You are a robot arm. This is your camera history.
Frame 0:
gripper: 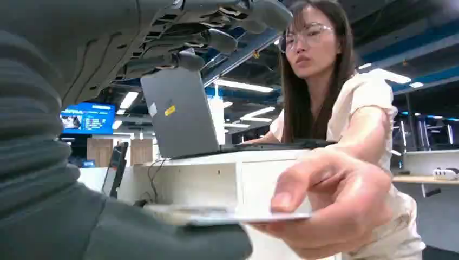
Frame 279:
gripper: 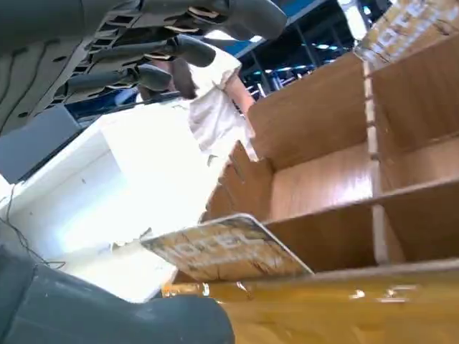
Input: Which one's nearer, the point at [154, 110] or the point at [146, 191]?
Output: The point at [146, 191].
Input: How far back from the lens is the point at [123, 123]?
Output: 0.527 m.
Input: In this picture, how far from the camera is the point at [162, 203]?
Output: 0.541 m.
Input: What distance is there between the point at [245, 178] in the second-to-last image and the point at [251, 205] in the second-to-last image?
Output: 0.039 m.
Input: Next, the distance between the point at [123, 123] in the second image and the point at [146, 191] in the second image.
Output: 0.126 m.
